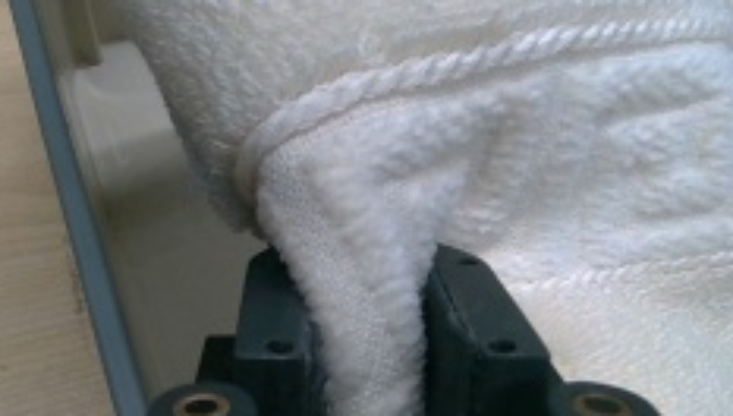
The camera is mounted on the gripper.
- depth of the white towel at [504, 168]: 10 cm.
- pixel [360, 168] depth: 9 cm.
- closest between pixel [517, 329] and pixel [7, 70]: Pixel [517, 329].
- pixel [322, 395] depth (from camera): 9 cm.
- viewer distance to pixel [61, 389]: 18 cm.
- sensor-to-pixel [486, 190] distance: 10 cm.
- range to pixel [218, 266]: 21 cm.
